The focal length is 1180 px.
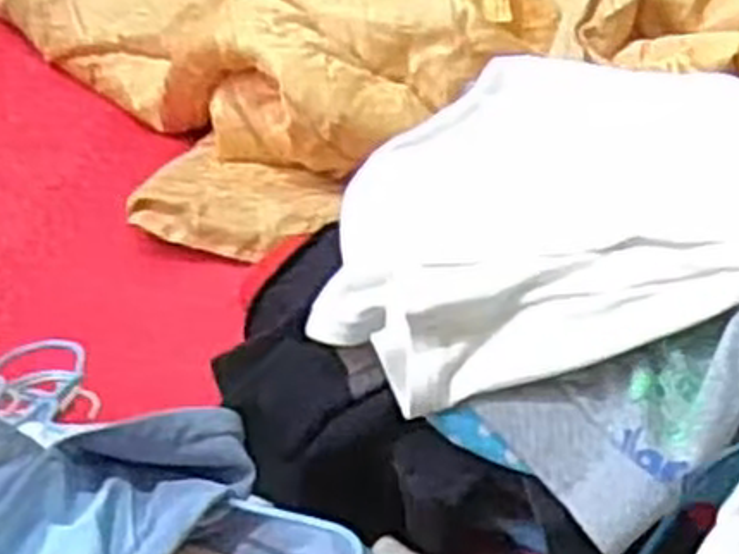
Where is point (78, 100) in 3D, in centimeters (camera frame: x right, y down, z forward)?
(-30.7, -18.9, 137.4)

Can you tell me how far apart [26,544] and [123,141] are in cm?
80.2

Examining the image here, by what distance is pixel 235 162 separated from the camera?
1140 millimetres

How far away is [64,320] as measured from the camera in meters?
1.004

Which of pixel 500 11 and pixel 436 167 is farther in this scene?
pixel 500 11

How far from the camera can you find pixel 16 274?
1060mm

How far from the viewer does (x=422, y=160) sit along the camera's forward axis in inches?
27.46

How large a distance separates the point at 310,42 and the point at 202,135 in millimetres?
217

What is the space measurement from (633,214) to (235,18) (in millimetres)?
610

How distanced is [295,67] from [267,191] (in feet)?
0.385

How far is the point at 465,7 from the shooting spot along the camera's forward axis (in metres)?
1.110

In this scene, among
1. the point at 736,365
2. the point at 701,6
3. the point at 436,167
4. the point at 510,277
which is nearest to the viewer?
the point at 736,365

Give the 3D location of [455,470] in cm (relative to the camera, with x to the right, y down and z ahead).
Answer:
(4.2, 9.4, 57.5)

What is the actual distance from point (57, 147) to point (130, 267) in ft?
0.888

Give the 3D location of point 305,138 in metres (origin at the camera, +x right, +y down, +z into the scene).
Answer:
(-0.052, -0.119, 1.060)

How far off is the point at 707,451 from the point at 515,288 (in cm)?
12.3

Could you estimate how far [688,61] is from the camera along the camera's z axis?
38.09 inches

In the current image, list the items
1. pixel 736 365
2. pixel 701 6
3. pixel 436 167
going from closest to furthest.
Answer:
1. pixel 736 365
2. pixel 436 167
3. pixel 701 6

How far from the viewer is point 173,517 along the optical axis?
0.539 m

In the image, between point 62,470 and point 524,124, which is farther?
point 524,124

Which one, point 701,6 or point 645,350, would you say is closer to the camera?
point 645,350

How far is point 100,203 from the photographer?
1.161m

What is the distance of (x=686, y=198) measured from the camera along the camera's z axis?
607 mm
